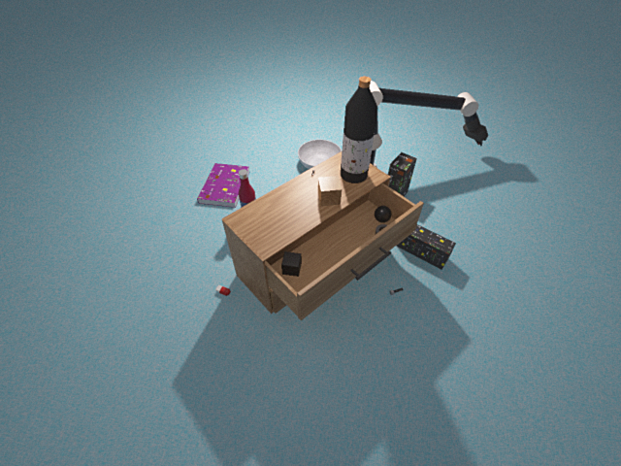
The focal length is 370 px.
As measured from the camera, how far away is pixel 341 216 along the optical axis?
1.211 metres

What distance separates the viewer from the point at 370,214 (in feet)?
4.045

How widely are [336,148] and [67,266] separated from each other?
1.134 m

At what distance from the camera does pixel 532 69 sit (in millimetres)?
2241

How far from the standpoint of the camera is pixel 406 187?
145.6 centimetres

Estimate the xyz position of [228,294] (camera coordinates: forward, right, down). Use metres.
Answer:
(1.182, -0.265, 0.199)

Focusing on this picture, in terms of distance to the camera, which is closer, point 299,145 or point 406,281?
point 406,281

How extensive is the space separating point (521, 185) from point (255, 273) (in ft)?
3.937

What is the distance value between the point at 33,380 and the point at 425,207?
1398 millimetres

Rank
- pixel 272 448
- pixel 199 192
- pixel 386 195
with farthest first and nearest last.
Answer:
pixel 199 192 > pixel 386 195 > pixel 272 448

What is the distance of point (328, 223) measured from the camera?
1.183 meters

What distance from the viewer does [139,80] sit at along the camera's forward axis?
2.140 meters

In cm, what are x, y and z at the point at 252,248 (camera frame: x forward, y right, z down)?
(96.7, -15.2, 4.0)

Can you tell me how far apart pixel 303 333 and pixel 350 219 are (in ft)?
1.298

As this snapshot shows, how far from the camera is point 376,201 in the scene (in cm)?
124.2

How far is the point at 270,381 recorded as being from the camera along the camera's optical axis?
1.012 metres

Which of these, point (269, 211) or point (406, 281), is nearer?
point (269, 211)
